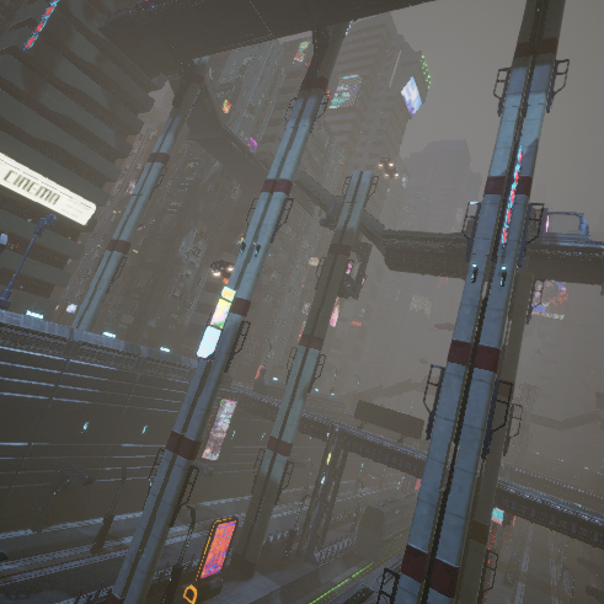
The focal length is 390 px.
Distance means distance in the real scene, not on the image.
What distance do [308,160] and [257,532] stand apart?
180 ft

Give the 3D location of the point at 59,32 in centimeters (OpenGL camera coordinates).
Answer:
(-2167, 2444, -3678)

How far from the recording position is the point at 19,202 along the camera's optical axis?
124ft

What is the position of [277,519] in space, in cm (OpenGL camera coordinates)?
(-247, -2416, -4537)

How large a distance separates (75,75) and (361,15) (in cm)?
2757

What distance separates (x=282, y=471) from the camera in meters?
32.9

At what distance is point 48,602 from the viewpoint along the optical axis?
2393 cm

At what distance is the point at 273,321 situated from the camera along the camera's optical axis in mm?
66192

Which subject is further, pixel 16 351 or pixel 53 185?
pixel 53 185

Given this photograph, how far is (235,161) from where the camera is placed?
4941cm

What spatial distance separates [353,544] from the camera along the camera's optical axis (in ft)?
142

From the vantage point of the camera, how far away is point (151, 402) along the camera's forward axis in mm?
37075

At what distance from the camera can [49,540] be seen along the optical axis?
29926 mm

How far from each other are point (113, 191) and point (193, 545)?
172 feet

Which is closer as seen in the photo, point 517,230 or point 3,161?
point 517,230

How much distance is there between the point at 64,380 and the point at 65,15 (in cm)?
3352

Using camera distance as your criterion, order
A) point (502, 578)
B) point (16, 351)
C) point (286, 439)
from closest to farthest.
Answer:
point (16, 351) → point (286, 439) → point (502, 578)

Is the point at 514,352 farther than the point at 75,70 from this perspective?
No

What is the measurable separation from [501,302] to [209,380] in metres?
17.6

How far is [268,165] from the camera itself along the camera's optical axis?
47047 mm

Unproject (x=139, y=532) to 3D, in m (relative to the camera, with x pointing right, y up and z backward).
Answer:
(-9.27, -13.31, -24.45)

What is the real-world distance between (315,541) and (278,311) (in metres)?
39.2

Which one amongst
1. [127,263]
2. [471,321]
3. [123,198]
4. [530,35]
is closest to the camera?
[471,321]
